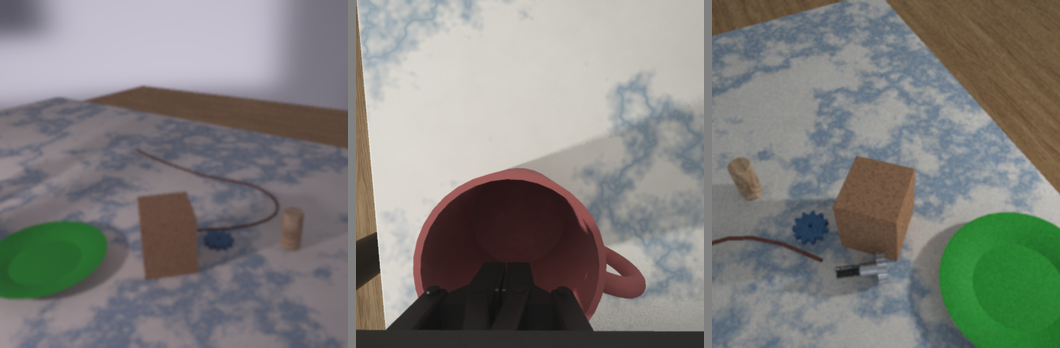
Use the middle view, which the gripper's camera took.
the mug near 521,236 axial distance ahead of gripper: 3 inches.
